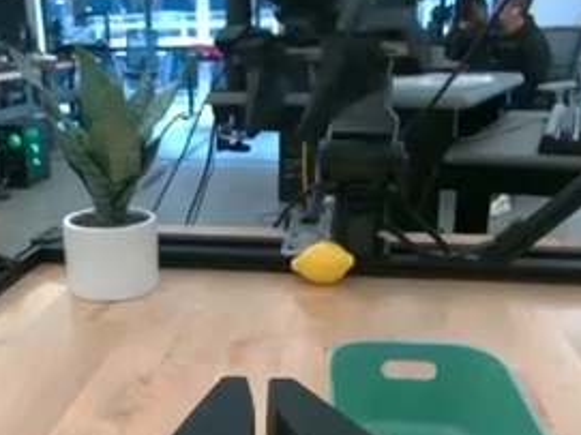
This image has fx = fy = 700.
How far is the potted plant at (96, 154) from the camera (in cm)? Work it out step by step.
True size ~ 22.0 cm
Opposite edges: (85, 299), (103, 69)
Size in pixels = sqrt((103 - 85)**2 + (299 - 69)**2) = 231 px
Depth = focal length * true size / size in pixels = 700 * 22.0 / 231 = 66.7 cm
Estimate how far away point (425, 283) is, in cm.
70.5
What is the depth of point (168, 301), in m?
0.683
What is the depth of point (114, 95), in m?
0.622
